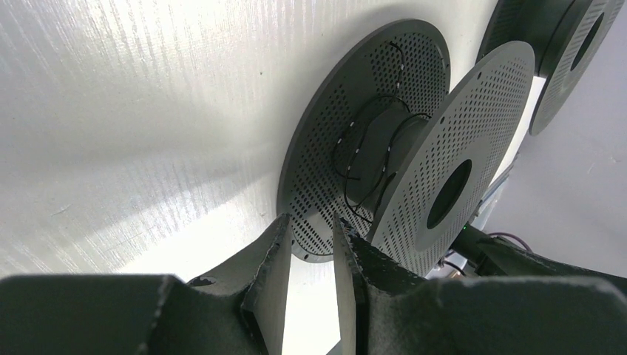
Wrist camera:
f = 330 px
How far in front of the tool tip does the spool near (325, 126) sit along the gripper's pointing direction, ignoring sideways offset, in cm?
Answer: 6.7
